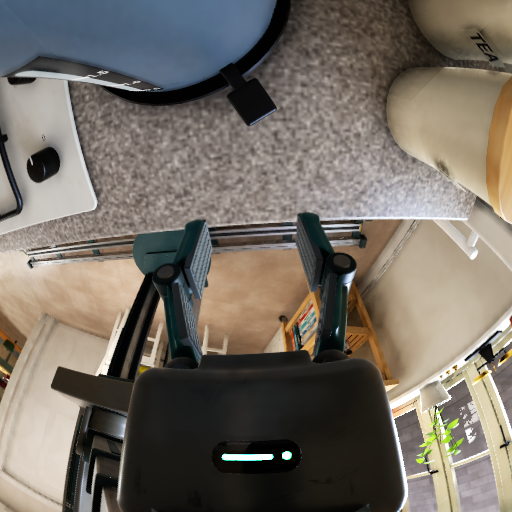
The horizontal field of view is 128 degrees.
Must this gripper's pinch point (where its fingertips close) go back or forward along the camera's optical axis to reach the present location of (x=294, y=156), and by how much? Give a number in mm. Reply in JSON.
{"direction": "forward", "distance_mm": 64}

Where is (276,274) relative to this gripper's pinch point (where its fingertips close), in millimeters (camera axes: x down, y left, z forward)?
(133, -141, 1413)

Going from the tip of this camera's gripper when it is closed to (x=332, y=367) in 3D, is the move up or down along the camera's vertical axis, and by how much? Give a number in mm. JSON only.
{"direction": "down", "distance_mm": 37}

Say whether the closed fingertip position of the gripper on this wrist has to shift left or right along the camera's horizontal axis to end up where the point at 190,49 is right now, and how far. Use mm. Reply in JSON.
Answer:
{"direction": "left", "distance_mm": 28}

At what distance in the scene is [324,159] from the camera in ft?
0.662

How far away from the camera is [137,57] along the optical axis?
0.057 metres

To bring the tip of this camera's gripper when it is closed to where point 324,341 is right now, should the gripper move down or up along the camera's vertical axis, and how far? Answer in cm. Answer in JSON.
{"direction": "down", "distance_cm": 4.0}

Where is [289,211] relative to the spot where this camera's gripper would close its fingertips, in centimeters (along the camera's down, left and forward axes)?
(-3.9, -3.7, 10.1)

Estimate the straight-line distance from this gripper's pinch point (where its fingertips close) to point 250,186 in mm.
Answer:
103

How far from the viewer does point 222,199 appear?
0.227m

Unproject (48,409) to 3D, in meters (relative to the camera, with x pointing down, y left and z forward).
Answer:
(1.528, 2.066, 1.224)

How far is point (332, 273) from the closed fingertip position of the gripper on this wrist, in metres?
0.055

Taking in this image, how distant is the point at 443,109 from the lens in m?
0.096

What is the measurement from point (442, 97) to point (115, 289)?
202.8 cm

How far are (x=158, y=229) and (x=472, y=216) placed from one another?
478 mm

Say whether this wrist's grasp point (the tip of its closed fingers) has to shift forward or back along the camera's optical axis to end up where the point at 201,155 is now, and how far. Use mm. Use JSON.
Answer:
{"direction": "forward", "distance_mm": 61}

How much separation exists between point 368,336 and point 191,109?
4.795 feet

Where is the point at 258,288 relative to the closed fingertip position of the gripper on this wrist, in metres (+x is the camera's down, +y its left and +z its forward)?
(0.240, -0.020, 1.493)

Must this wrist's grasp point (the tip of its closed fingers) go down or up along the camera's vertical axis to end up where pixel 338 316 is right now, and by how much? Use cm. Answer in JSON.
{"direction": "down", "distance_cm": 3.0}

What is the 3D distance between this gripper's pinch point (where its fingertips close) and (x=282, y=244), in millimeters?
1222
